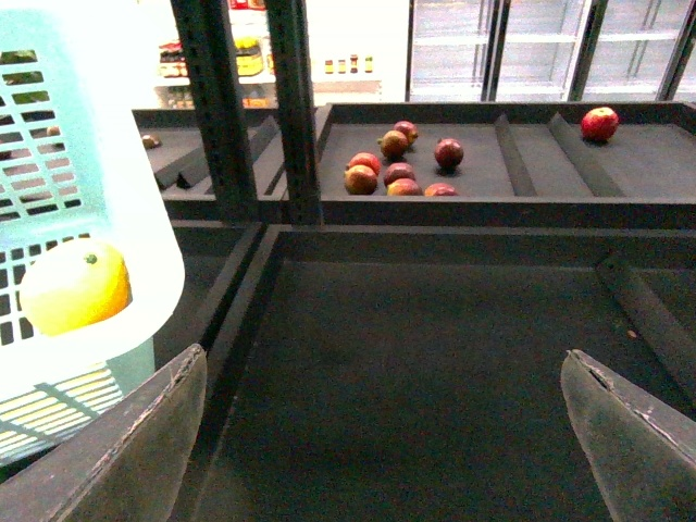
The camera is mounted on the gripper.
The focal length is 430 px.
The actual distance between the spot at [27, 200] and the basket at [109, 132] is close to 18.7 cm.
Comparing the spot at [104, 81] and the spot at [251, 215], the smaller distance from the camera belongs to the spot at [104, 81].
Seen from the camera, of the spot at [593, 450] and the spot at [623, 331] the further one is the spot at [623, 331].
